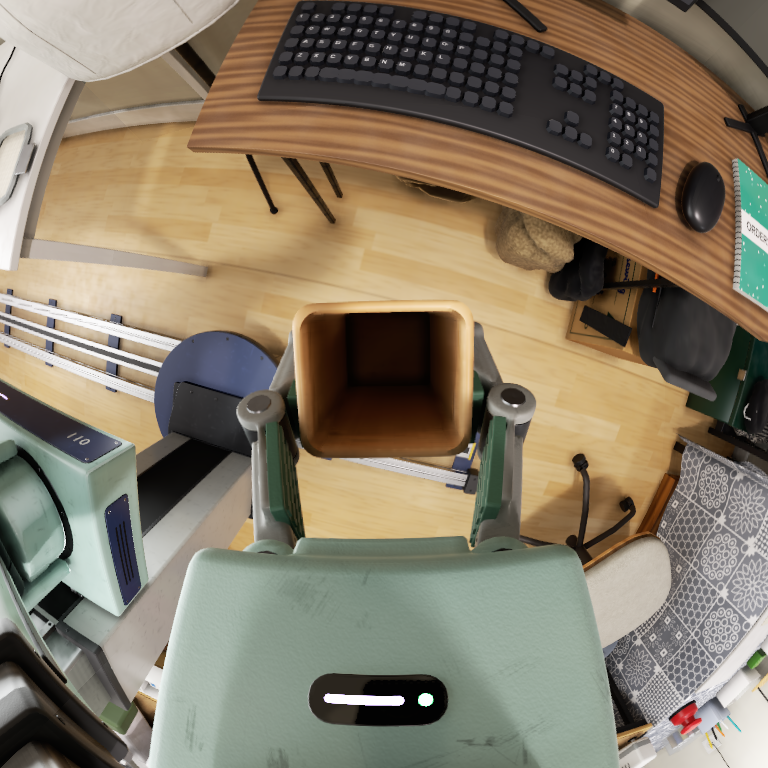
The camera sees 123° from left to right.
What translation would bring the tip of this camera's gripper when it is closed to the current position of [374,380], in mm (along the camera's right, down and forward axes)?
(-6, 5, 55)

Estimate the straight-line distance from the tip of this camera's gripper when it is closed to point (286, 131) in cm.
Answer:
30.5

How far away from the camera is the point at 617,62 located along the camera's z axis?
0.25m

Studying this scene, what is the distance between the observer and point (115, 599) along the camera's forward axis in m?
0.30

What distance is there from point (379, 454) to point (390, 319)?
9.8cm

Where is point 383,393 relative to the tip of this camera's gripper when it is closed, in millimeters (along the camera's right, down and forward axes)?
(-1, 12, 37)

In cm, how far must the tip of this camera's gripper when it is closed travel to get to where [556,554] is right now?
9.7

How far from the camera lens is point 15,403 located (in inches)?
11.81

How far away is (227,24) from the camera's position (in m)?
0.43

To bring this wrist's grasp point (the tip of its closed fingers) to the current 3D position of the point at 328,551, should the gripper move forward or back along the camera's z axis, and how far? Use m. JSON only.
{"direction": "back", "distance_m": 0.077}

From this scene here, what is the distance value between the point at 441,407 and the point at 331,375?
1.79 inches

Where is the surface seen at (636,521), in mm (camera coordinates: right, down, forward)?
(1077, 587, 1186)

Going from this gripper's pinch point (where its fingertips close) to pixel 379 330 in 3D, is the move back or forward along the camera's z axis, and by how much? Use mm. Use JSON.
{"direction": "forward", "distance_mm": 49}

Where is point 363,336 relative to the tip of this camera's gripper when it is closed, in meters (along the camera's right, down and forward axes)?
(-0.012, -0.018, 0.050)

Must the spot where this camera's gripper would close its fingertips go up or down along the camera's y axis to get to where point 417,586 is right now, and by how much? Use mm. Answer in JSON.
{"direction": "down", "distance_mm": 38}

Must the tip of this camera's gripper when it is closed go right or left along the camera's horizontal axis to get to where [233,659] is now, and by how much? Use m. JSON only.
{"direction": "left", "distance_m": 0.023}

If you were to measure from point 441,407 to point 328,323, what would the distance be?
0.06 m

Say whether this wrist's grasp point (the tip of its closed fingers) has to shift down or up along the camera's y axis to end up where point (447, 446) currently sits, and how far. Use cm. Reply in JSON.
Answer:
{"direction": "down", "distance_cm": 2.5}

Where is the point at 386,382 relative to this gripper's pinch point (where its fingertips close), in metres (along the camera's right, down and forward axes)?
(0.000, 0.006, 0.054)

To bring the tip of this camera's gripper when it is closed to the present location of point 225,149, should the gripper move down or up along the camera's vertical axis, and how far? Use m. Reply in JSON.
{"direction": "up", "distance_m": 0.241}
